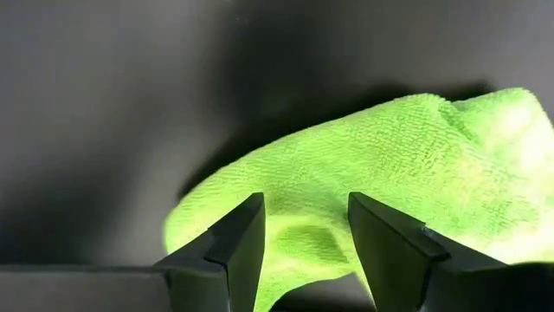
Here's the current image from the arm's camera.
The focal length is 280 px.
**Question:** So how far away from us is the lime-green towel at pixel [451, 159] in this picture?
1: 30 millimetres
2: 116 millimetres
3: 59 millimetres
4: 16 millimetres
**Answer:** 2: 116 millimetres

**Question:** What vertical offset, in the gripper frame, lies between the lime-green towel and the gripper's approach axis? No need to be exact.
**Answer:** up 15 millimetres

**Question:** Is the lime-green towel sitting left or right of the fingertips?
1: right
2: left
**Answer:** 1: right

